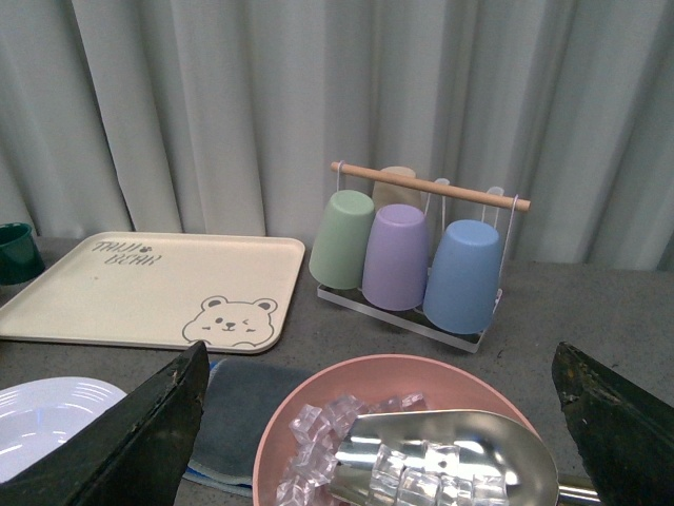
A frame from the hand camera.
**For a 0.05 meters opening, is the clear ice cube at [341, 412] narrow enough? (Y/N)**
Y

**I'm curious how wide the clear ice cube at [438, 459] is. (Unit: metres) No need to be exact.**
My estimate is 0.02 meters.

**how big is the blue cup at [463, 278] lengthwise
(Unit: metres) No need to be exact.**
Roughly 0.12 meters.

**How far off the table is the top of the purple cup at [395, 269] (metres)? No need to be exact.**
It reaches 0.17 meters.

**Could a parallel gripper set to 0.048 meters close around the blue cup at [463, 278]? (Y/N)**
N

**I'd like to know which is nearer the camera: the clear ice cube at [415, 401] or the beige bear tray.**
The clear ice cube is closer to the camera.

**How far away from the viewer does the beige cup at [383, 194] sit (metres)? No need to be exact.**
It's roughly 0.56 meters from the lens.

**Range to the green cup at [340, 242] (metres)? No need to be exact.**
The camera is 0.49 meters from the green cup at [340, 242].

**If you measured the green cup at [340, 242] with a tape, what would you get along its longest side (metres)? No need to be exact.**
Roughly 0.12 meters at its longest.

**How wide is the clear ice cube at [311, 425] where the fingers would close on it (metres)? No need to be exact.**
0.03 meters

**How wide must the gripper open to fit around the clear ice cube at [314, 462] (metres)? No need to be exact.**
Roughly 0.03 meters.

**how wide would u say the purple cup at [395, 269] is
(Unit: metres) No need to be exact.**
0.07 meters

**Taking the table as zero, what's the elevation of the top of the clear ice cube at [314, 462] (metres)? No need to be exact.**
Its top is 0.07 meters up.

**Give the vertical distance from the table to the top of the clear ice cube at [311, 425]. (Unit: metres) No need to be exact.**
It reaches 0.09 meters.

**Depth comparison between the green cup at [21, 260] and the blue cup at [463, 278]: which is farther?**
The farther one is the green cup.

